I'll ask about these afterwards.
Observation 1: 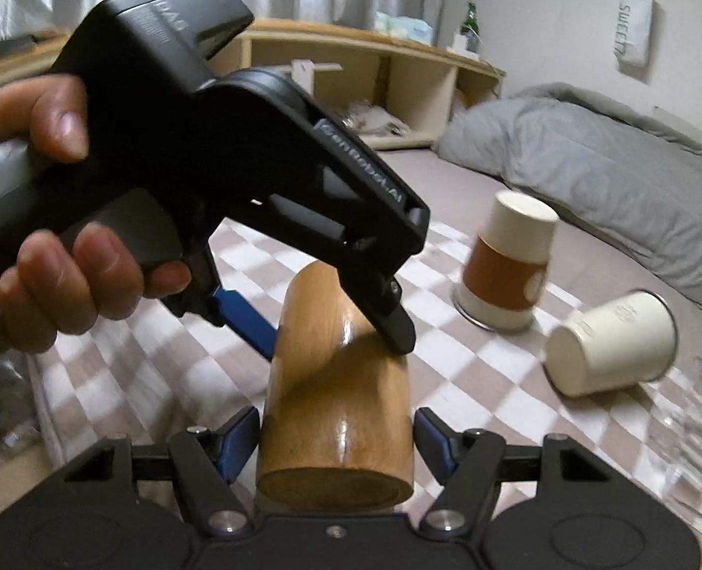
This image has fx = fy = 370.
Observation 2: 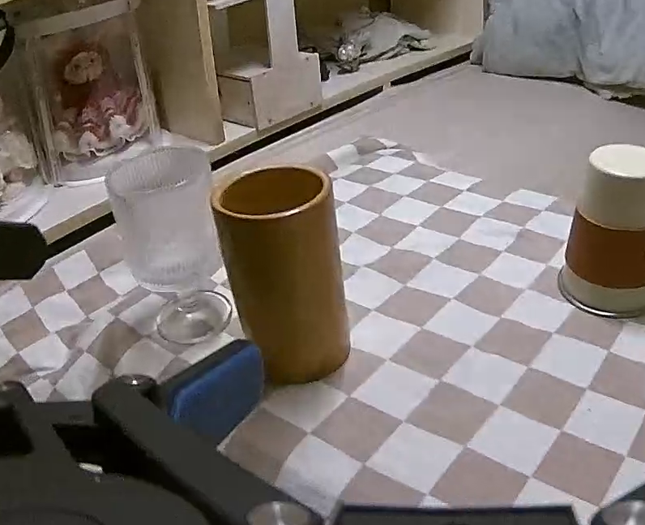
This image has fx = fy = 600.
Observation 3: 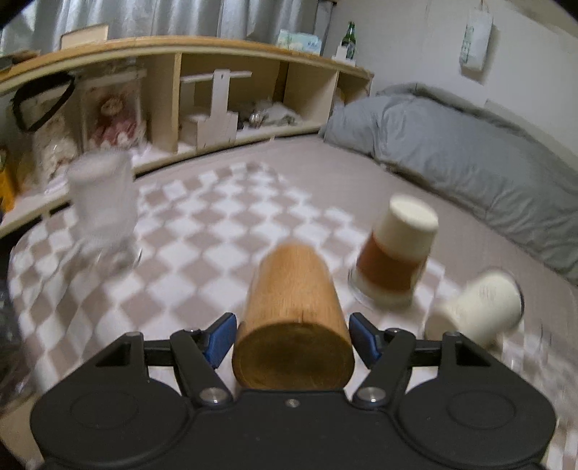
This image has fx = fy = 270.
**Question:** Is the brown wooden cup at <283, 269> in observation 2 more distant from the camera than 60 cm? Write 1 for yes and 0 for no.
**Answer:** 0

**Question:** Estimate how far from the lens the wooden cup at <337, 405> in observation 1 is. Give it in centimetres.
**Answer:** ~11.5 cm.

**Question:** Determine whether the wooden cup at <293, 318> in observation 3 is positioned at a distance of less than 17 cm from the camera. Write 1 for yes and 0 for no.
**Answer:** 1

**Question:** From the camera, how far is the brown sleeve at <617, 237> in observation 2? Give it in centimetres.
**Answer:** ~36.5 cm.

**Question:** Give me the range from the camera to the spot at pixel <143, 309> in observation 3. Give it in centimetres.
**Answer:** ~22.7 cm.

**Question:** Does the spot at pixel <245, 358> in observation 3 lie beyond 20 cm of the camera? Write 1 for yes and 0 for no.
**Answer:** 0

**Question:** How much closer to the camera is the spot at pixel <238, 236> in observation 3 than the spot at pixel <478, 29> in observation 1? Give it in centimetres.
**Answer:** 77.8 cm.

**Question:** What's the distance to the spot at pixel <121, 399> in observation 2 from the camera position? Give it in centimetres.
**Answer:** ~8.7 cm.

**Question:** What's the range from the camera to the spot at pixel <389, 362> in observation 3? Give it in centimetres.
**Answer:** ~7.1 cm.

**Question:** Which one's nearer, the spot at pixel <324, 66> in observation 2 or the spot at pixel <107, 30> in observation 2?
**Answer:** The spot at pixel <107, 30> in observation 2.

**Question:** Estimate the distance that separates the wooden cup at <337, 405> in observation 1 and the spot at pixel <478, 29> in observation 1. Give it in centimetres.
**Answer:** ~151.1 cm.

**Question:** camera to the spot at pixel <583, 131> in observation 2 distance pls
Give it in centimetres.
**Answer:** ~83.3 cm.

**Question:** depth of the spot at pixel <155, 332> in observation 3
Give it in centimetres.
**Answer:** ~21.2 cm.

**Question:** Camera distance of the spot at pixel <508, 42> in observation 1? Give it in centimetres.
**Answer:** ~107.6 cm.

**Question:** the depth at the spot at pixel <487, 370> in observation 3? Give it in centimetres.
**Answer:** ~5.7 cm.

